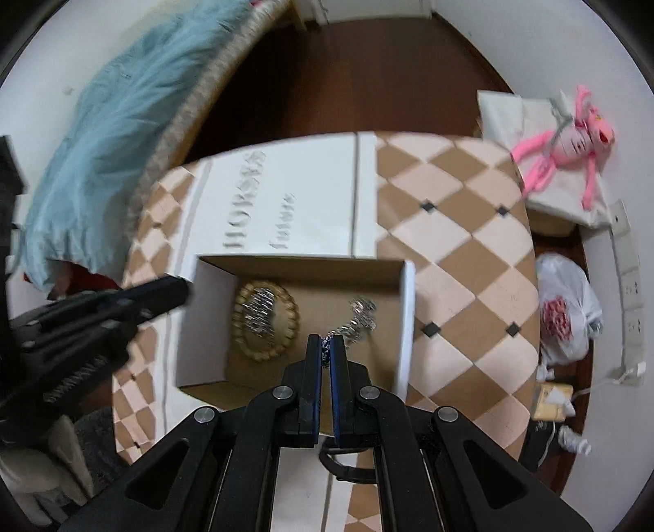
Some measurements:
(1) Which is the far one, point (247,176) or point (400,219)?
Solution: point (247,176)
(2) Point (310,305) closer than 10 cm to the lens? Yes or no?
Solution: no
(3) What's the camera's distance to point (527,183)? Report lengths in centimetres. Leave out the unit.
Solution: 40.8
(4) camera to point (403,210) distance pls
Report lengths in centimetres. Leave out the unit.
Solution: 23.6
